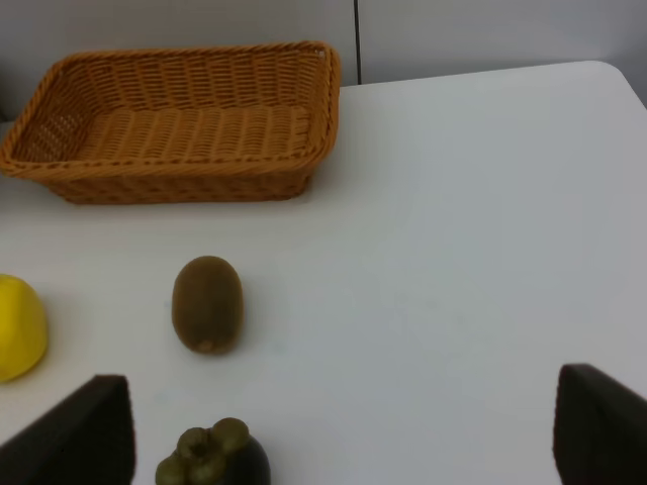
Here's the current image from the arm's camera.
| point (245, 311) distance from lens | 45.8 cm |
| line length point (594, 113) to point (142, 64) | 45.3 cm |
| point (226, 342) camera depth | 41.7 cm |
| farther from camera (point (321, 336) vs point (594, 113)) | point (594, 113) |
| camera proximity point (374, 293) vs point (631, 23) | point (374, 293) |
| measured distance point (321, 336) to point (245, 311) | 6.3 cm |
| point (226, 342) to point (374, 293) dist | 11.9 cm |
